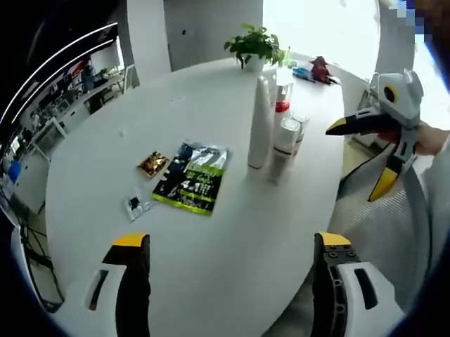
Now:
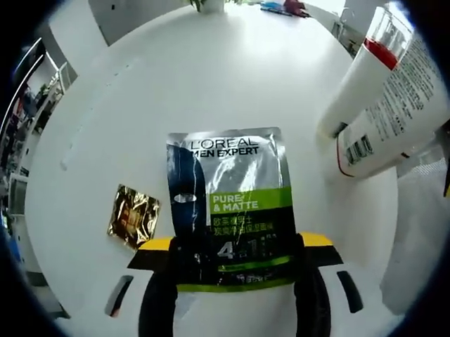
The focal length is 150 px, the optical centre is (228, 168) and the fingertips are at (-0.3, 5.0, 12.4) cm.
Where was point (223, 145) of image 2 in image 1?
[205, 148]
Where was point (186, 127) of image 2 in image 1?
[195, 138]
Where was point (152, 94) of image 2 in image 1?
[187, 119]
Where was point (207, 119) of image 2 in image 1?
[209, 138]
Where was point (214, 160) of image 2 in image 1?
[198, 151]
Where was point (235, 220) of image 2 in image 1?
[195, 174]
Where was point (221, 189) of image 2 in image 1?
[195, 162]
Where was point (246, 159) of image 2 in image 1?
[211, 155]
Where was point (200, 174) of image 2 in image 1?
[190, 155]
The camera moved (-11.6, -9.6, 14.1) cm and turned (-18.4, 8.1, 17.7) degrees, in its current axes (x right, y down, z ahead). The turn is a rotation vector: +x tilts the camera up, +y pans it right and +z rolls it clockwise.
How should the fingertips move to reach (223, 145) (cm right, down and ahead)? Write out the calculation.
Match in image 1: (205, 148)
Lens distortion: small
Corrected for the turn = (205, 148) rotated by (18.4, -8.1, -17.7) degrees = (166, 107)
Shift in x = 166 - 223 = -57 px
Pixels from centre = 166 - 228 = -62 px
Depth = (focal length * move right - pixels from centre * move ahead) / shift = (150 * (-11.6) - (-62) * 14.1) / (-57) = (-1740 - (-874.2)) / (-57) = -865.8 / (-57) = 15.2 cm
Right of the camera = (x - centre x) * depth / focal length = (223 - 228) * 15.2 / 150 = -0.5 cm
Down from the camera = (y - centre y) * depth / focal length = (145 - 168) * 15.2 / 150 = -2.3 cm
Offset = (right, down, depth) - fingertips = (-0.5, -2.3, 15.2) - (-0.3, 5.0, 12.4) = (-0.2, -7.3, 2.8) cm
Is that point where the fingertips would close? no
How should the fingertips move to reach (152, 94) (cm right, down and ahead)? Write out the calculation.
Match in image 1: (187, 119)
Lens distortion: too large to triangulate
Estimated depth ~ 18.5 cm
Right of the camera ~ -11.5 cm
Down from the camera ~ -11.3 cm
Offset = (right, down, depth) - fingertips = (-11.5, -11.3, 18.5) - (-0.3, 5.0, 12.4) = (-11.2, -16.3, 6.1) cm
Is that point where the fingertips would close? no
